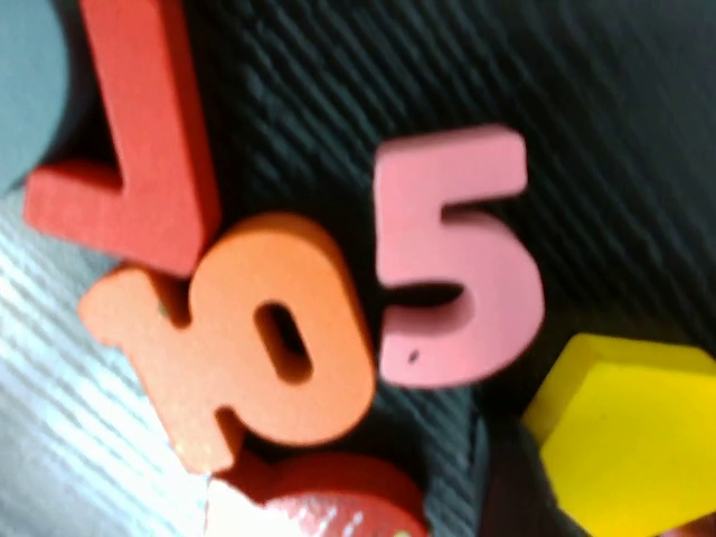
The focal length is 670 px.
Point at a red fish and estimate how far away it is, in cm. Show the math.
Position in the image: (326, 497)
Endpoints: (209, 494), (421, 494)
Apparent size = 421 - 209 = 212 px
Physical size ≈ 3.6 cm
Depth = focal length * physical size / apparent size = 670 * 3.6 / 212 = 11.4 cm
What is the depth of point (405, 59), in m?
0.099
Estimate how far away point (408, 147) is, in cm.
9.2
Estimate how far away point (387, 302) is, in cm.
11.1
